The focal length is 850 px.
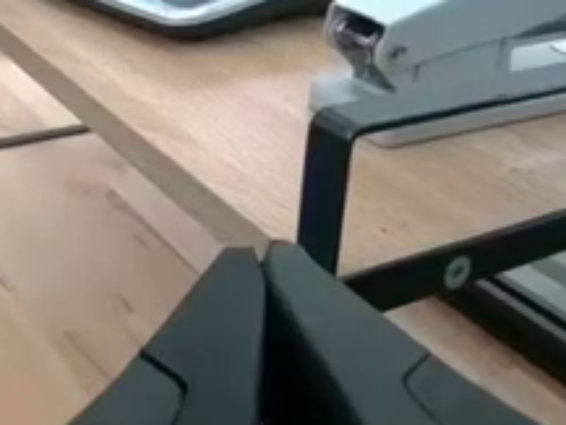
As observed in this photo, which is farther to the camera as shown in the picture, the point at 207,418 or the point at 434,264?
the point at 434,264

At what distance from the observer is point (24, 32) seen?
1.013 ft

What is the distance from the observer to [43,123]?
580 millimetres

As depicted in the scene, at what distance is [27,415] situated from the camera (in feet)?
1.059

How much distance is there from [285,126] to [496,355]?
18.8cm

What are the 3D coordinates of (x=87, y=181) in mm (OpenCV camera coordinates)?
(-117, -19, 496)

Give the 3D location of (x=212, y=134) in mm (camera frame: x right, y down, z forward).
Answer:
(-21, -23, 244)

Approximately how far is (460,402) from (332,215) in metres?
0.112

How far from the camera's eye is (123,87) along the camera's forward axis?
0.268 m

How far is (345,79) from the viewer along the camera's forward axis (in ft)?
0.761

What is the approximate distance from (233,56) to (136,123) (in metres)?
0.066

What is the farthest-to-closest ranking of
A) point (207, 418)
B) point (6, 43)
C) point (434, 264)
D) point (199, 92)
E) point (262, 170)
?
point (6, 43), point (199, 92), point (262, 170), point (434, 264), point (207, 418)

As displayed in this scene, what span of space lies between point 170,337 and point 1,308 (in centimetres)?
32.5

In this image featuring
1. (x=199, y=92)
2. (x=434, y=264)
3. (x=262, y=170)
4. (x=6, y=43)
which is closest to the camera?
(x=434, y=264)

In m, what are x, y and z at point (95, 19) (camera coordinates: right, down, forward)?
(-0.075, -0.076, 0.326)

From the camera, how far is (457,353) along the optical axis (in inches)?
15.45

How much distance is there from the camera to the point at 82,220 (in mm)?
454

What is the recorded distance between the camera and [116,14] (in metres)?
0.324

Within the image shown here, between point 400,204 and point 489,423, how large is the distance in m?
0.142

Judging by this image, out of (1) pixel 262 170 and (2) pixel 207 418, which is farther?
(1) pixel 262 170

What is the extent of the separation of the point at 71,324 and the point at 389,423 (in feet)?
1.075

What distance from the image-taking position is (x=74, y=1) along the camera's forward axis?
34.6cm

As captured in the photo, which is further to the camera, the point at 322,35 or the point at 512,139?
the point at 322,35
